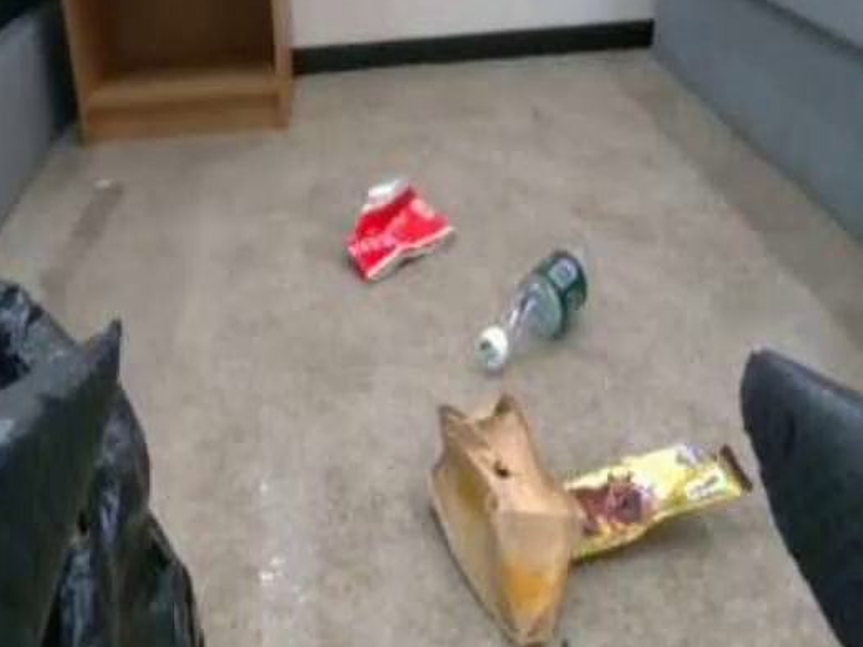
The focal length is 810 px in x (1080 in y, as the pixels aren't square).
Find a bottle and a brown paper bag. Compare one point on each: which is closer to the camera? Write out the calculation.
Bottle: at (553, 291), depth ≈ 91.7 cm
Brown paper bag: at (510, 520), depth ≈ 62.9 cm
Compare the depths: 62.9 < 91.7
Closer: brown paper bag
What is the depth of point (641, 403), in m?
0.849
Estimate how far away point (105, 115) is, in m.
1.580
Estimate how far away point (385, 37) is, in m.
1.862
